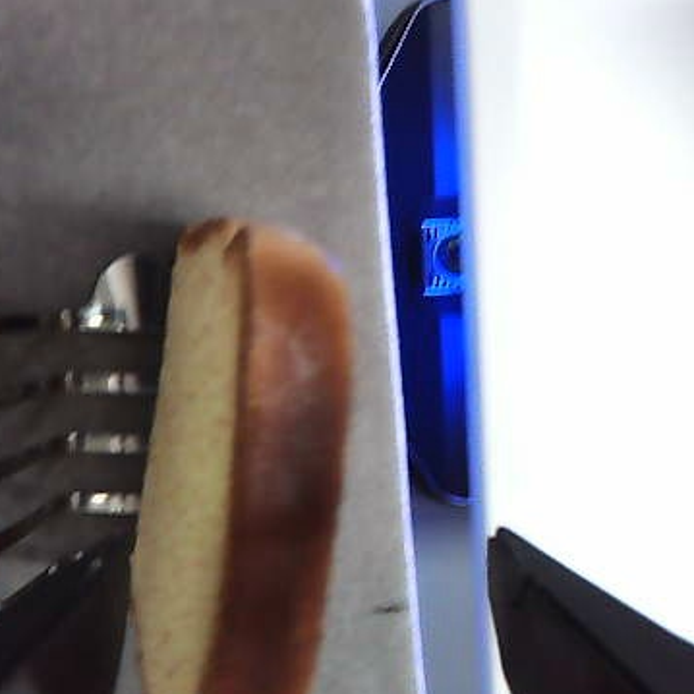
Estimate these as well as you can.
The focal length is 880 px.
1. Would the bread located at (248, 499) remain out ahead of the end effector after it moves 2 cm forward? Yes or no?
No
